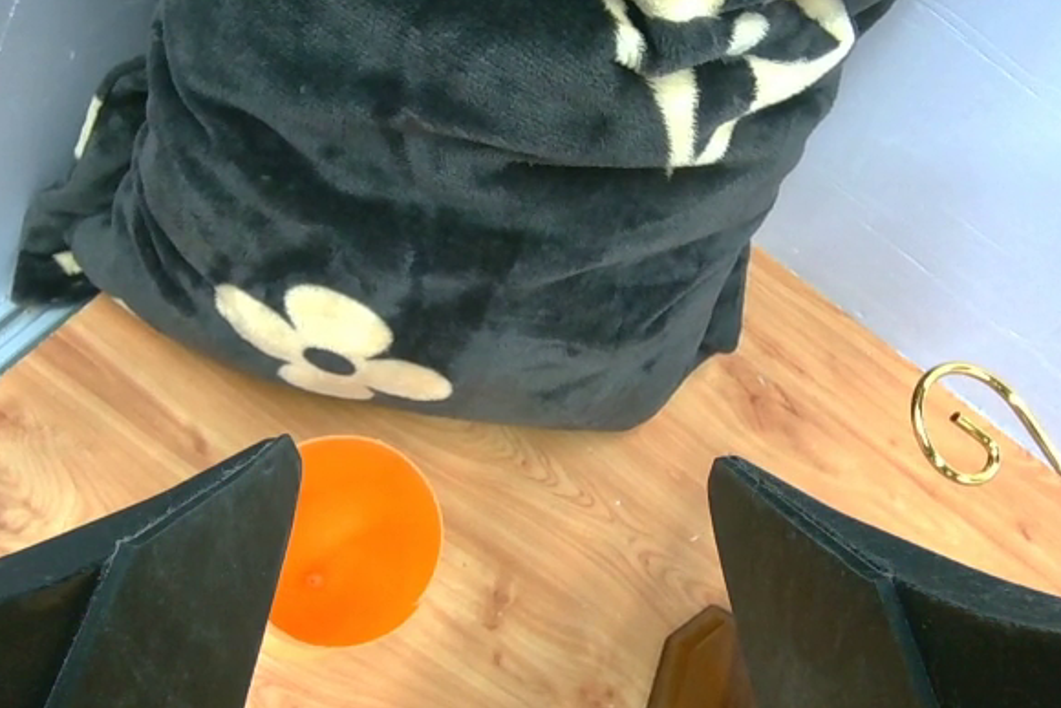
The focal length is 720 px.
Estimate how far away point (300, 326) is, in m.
0.338
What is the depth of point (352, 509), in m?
0.309
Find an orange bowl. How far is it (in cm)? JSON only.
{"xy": [368, 527], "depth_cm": 30.9}
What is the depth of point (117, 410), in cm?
42.7
